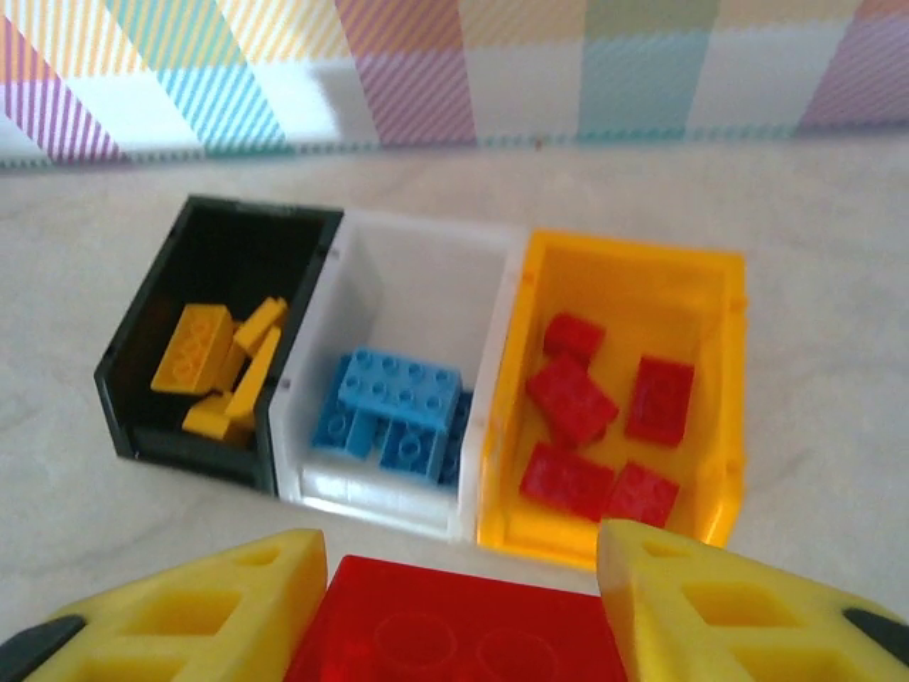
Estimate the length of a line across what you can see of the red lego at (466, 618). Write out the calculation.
Actual span: about 4.4 cm
Edges: (314, 618), (605, 618)
Apparent span = 605 - 314 = 291 px
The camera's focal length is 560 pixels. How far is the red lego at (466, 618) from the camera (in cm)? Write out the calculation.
Depth = focal length * actual span / apparent span = 560 * 4.4 / 291 = 8.5 cm
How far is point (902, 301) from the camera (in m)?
0.362
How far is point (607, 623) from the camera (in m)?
0.083
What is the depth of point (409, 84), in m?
0.445
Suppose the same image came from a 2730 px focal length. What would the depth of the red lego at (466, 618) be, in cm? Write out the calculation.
Depth = focal length * actual span / apparent span = 2730 * 4.4 / 291 = 41.3 cm
